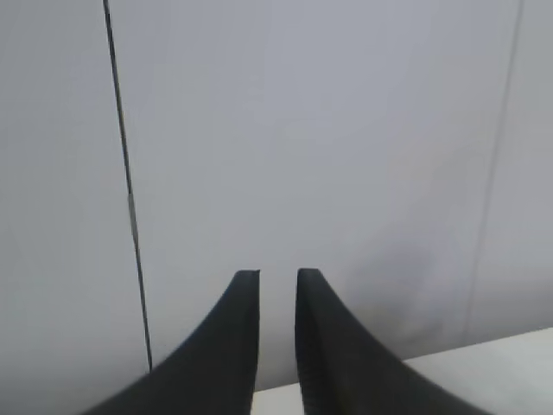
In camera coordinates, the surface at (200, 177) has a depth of 43.3 cm.
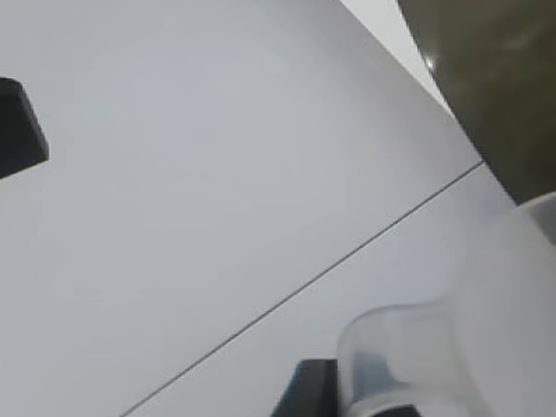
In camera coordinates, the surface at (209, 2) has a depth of 59.2 cm.
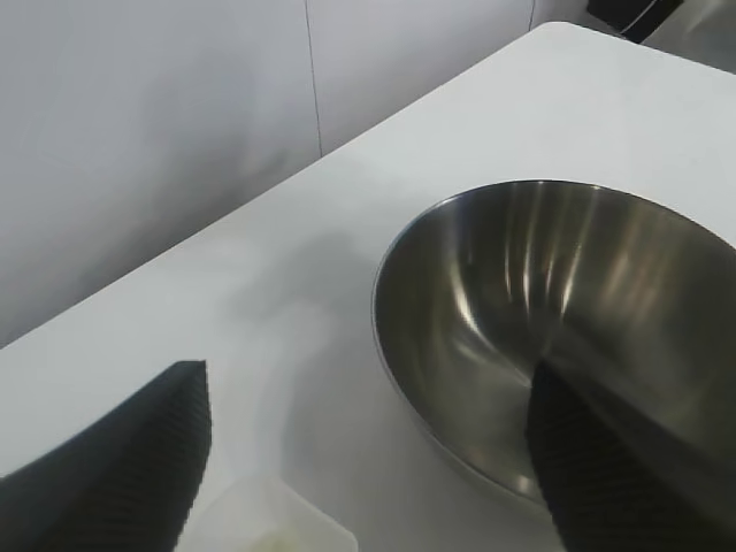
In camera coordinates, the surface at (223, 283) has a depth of 45.3 cm.
